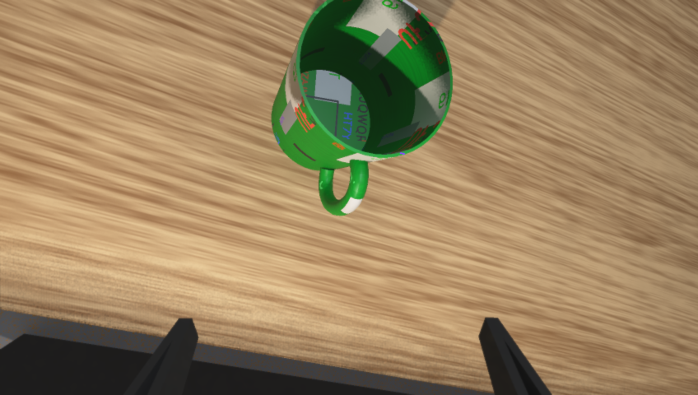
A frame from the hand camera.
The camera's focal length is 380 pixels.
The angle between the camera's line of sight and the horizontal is 71 degrees.
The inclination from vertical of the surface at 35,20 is 90 degrees.
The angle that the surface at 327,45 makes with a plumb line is 2 degrees.
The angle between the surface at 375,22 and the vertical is 2 degrees.
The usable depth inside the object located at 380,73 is 4.1 inches.
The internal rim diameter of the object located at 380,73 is 3.2 inches.
